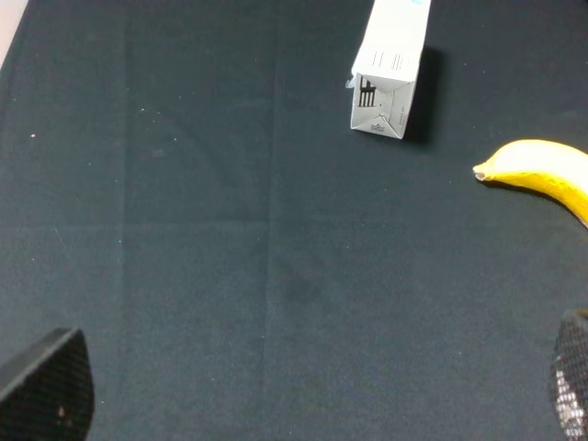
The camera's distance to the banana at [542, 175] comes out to 39.4 cm.
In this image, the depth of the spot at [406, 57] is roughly 39.2 cm.
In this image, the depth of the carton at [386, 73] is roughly 38.6 cm.
